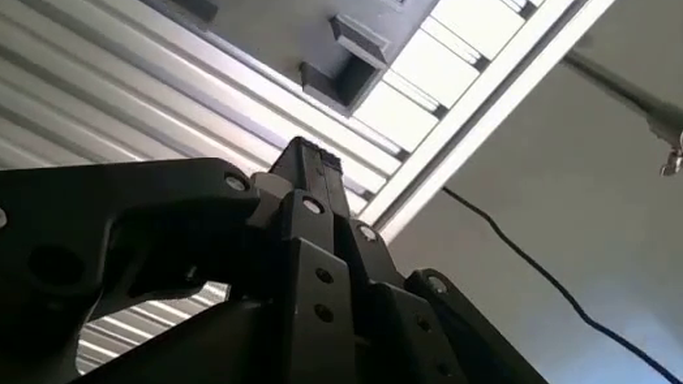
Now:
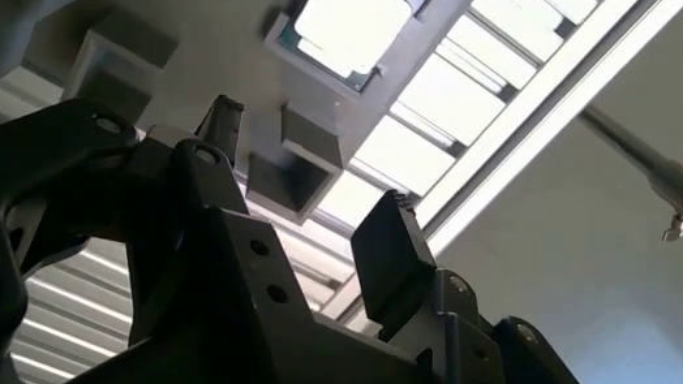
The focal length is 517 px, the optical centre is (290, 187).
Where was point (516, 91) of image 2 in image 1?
[534, 9]
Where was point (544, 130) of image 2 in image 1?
[557, 46]
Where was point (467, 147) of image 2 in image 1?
[489, 61]
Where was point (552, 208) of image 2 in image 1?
[552, 188]
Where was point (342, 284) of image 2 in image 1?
[374, 195]
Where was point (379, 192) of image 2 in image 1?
[412, 103]
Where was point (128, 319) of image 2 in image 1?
hidden
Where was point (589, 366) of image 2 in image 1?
[587, 346]
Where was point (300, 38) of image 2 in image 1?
out of view
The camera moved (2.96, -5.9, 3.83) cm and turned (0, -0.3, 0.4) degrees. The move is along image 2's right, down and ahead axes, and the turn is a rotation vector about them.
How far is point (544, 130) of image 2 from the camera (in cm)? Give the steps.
Match in image 1: (557, 46)
Lens distortion: small
Corrected for the turn = (557, 46) rotated by (0, 0.3, -0.4) degrees = (559, 44)
Disparity in y = 44 - 130 = -86 px
Pixels from centre = 44 - 187 = -143 px
Depth = (focal length * move down - pixels from centre * move ahead) / disparity = (517 * (-5.9) - (-143) * 3.83) / (-86) = (-3050.3 - (-547.69)) / (-86) = -2502.61 / (-86) = 29.1 cm
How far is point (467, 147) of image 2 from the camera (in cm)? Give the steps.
Match in image 1: (489, 61)
Lens distortion: small
Corrected for the turn = (489, 61) rotated by (0, 0.3, -0.4) degrees = (491, 59)
Disparity in y = 59 - 147 = -88 px
Pixels from centre = 59 - 187 = -128 px
Depth = (focal length * move down - pixels from centre * move ahead) / disparity = (517 * (-5.9) - (-128) * 3.83) / (-88) = (-3050.3 - (-490.24)) / (-88) = -2560.06 / (-88) = 29.1 cm
